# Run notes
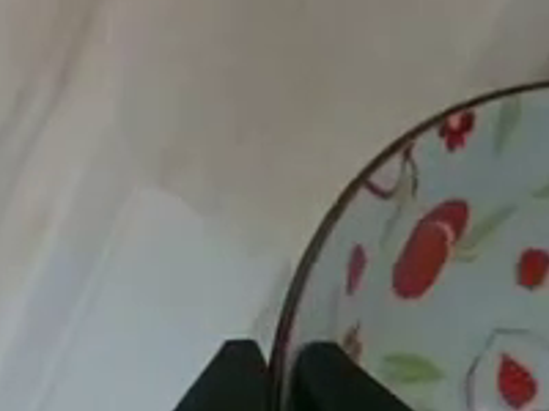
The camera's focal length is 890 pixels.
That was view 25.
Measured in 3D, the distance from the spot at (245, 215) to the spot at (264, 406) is 85 millimeters.
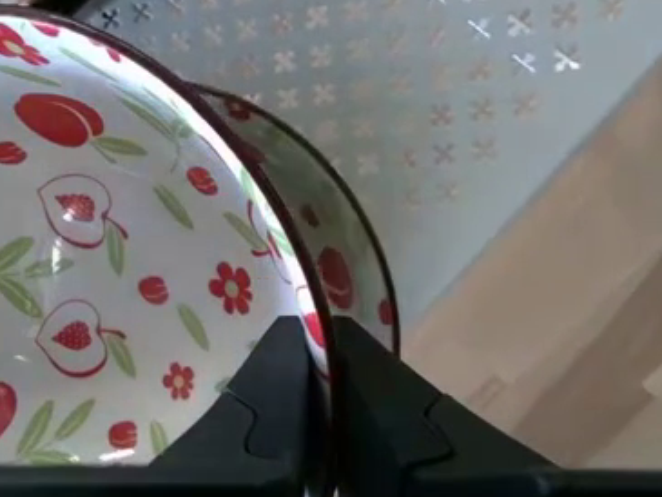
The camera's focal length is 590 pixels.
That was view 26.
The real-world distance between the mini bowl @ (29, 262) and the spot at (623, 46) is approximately 166 millimeters.
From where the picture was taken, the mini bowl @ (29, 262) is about 143 millimeters away.
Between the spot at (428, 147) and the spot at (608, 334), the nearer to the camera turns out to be the spot at (428, 147).
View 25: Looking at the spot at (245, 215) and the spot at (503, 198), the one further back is the spot at (245, 215).
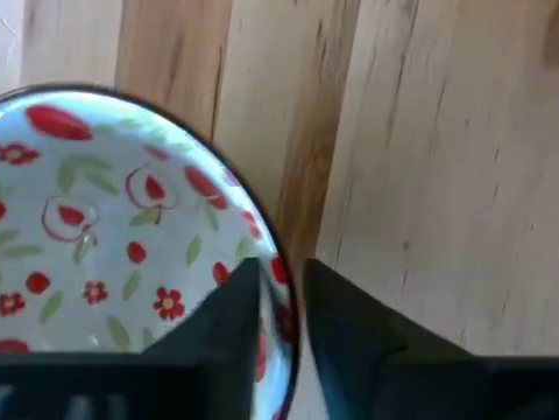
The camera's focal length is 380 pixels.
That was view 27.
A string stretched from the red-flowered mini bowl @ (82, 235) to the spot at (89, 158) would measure 31 millimeters.
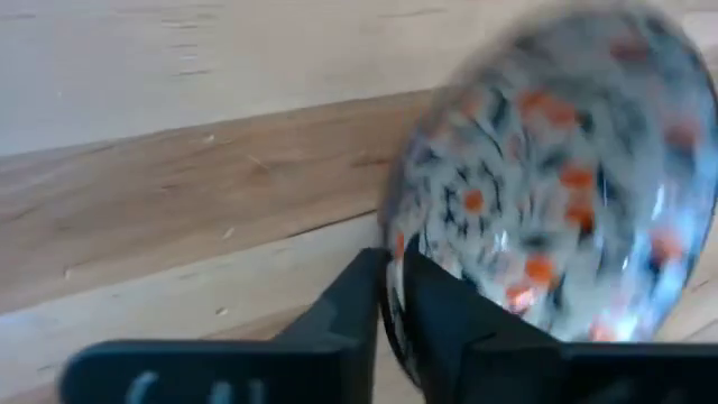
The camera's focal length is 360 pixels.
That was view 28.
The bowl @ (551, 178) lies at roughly 124 millimeters from the camera.
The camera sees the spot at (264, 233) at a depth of 131 millimeters.
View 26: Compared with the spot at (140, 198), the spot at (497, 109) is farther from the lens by 36 millimeters.
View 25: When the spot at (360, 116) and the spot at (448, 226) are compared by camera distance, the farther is the spot at (360, 116).
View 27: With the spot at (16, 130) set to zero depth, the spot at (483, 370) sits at -66 millimeters.
